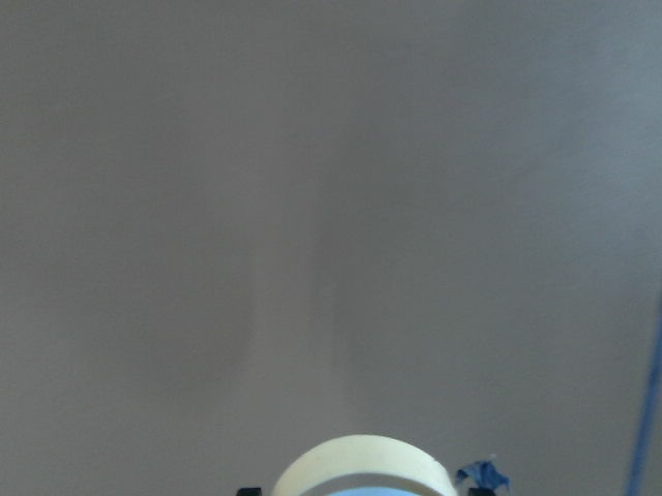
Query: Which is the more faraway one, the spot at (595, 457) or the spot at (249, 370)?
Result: the spot at (595, 457)
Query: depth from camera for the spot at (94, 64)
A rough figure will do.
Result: 18 cm
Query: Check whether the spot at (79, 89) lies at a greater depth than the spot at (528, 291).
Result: no
